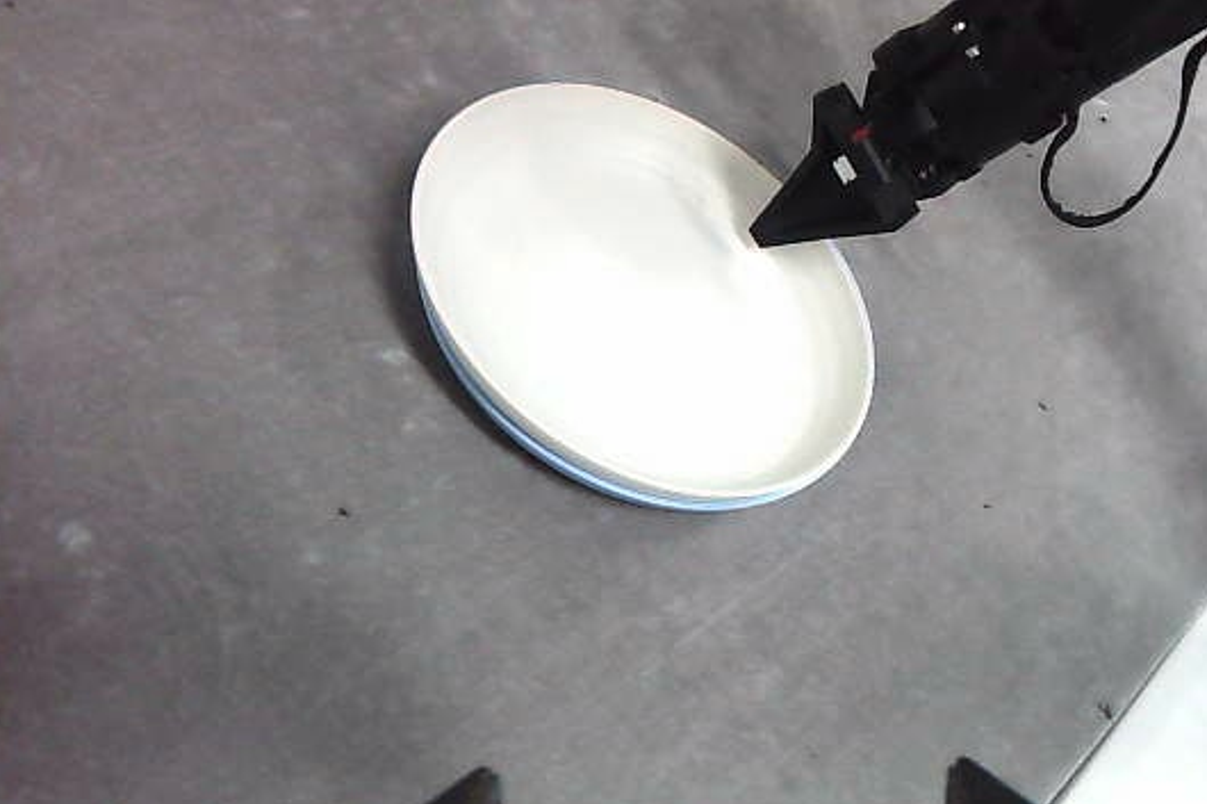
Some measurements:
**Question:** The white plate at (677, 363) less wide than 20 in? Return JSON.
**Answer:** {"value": true}

